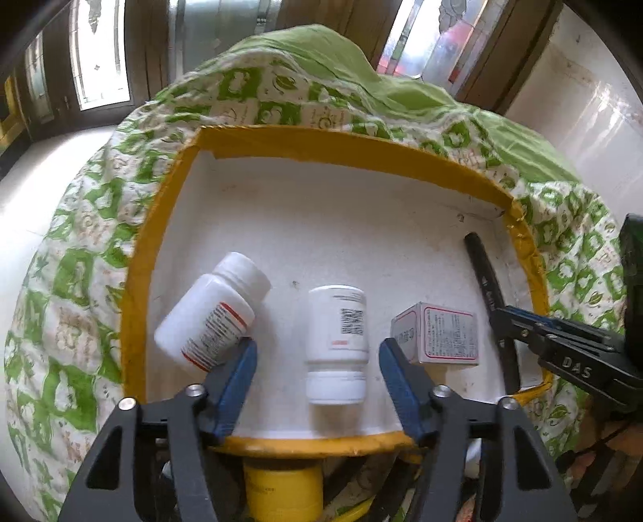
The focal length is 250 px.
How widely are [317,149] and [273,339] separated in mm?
135

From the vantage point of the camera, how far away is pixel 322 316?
0.113m

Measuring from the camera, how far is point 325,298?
0.382 ft

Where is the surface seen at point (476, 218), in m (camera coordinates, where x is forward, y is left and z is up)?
(0.210, -0.162, 0.060)

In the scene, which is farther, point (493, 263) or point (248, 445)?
point (493, 263)

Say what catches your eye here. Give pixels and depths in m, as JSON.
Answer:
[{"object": "yellow cylinder", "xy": [281, 486], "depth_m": 0.077}, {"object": "red-lined label", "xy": [217, 313], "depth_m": 0.100}, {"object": "white pill bottle", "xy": [338, 341], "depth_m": 0.109}, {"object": "small white carton", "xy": [438, 339], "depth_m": 0.116}]

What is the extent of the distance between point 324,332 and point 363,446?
56 mm

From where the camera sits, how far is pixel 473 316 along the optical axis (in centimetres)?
12.7

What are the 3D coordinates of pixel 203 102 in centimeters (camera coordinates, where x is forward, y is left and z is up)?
(18.3, 11.6, 17.7)

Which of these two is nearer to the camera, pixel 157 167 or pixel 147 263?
pixel 147 263

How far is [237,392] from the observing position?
0.277 ft

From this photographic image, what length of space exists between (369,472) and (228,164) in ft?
0.760

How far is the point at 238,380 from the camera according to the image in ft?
0.287

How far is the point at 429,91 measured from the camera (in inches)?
11.48

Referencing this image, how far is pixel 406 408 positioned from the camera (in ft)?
0.254

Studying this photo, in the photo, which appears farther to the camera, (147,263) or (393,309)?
(393,309)

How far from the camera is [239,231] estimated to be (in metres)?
0.156

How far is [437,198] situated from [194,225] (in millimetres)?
200
